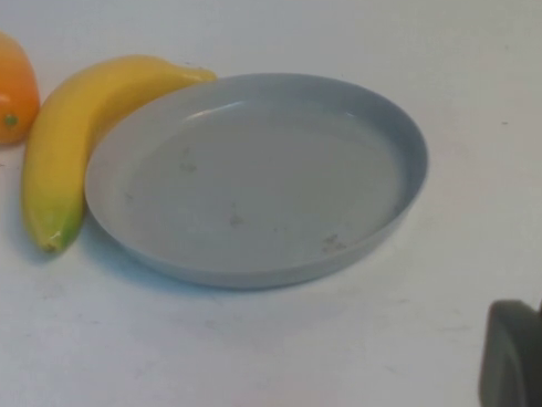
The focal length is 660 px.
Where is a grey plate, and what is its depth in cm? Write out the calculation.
Pixel: (263, 179)
Edges: (87, 202), (426, 159)
Span in the image = √((426 − 87)² + (202 − 159)²) = 342 px
Physical span ≈ 17.9 cm
Depth = focal length × physical span ÷ span in the image = 660 × 17.9 ÷ 342 = 34.5 cm
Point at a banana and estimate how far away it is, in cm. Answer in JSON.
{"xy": [111, 89], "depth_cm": 40.5}
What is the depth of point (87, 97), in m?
0.393
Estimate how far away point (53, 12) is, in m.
0.567
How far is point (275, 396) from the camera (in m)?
0.265
